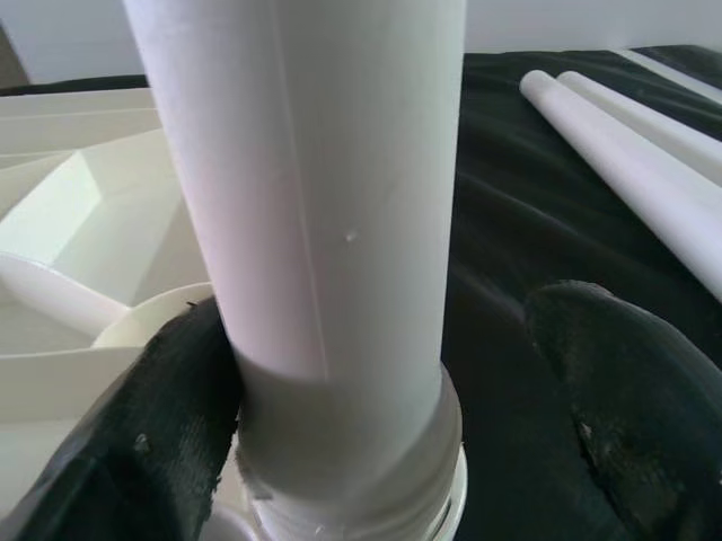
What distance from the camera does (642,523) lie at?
0.217 ft

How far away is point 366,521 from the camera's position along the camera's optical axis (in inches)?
3.17

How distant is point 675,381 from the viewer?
0.064m

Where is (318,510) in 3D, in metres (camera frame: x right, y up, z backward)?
(-0.008, -0.044, -0.081)

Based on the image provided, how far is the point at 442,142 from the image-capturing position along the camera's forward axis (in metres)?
0.057

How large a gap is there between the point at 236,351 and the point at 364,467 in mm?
30

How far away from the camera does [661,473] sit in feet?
0.202

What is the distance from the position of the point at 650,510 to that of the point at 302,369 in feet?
0.175

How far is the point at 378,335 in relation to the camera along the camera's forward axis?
0.213ft

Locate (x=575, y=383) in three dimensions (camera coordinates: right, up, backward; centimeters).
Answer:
(3.7, -2.0, -7.9)

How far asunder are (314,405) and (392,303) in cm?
2.3

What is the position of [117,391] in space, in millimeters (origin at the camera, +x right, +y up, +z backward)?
(-34, -18, -64)

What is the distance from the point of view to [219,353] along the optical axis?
0.241 ft

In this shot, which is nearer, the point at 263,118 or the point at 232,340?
the point at 263,118

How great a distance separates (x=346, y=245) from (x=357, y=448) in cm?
3.8

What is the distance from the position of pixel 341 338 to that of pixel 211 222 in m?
0.024

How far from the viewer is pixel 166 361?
67mm

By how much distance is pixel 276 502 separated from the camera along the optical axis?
8.3 cm

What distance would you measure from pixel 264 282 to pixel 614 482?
0.060m

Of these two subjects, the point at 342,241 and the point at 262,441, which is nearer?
the point at 342,241
